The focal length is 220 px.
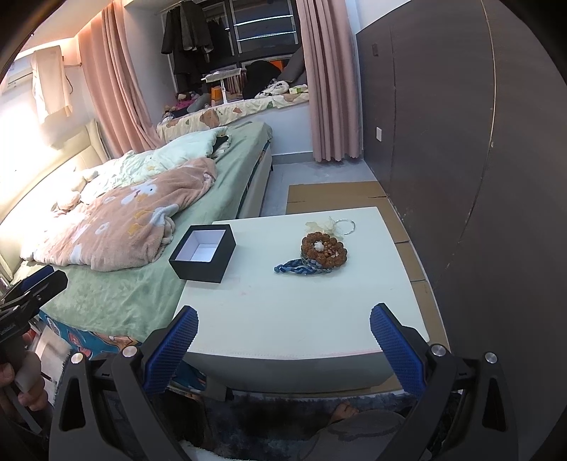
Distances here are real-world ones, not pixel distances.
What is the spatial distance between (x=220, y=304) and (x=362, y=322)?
25.1 centimetres

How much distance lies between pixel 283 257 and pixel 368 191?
1.202 meters

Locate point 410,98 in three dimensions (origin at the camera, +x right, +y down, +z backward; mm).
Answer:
(605, -685, -736)

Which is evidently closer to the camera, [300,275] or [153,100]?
[300,275]

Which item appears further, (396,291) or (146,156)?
(146,156)

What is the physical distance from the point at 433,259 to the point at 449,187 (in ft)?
1.078

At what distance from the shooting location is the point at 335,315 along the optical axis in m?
0.336

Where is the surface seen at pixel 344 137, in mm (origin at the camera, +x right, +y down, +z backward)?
(518, -900, -1662)

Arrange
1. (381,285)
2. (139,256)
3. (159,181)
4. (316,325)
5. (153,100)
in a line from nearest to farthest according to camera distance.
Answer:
(316,325) < (381,285) < (139,256) < (159,181) < (153,100)

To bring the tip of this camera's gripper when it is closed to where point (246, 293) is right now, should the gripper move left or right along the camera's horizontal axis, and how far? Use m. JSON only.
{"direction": "left", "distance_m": 0.070}

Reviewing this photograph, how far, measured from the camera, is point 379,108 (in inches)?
45.85

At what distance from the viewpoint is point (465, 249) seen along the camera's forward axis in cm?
54.8

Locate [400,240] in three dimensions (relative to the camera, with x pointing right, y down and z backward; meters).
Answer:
(0.617, -0.011, -1.032)

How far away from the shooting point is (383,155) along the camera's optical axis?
130.0 centimetres

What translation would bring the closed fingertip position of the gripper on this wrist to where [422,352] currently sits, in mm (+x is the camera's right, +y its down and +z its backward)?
(52, 6, 66)

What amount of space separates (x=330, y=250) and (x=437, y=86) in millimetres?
785

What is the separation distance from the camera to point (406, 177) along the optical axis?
993 mm

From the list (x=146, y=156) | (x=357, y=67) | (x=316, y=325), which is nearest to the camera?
(x=316, y=325)

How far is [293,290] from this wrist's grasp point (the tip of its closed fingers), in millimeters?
263

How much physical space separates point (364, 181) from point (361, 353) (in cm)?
149.6

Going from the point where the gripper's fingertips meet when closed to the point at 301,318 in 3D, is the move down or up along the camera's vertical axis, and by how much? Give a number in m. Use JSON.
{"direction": "down", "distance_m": 0.088}

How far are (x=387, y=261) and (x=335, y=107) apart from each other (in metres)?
1.536

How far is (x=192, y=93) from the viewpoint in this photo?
85.40 inches

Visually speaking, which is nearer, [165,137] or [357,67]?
[357,67]

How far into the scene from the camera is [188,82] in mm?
1723

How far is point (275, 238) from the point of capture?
50.3 centimetres

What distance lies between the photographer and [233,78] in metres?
1.997
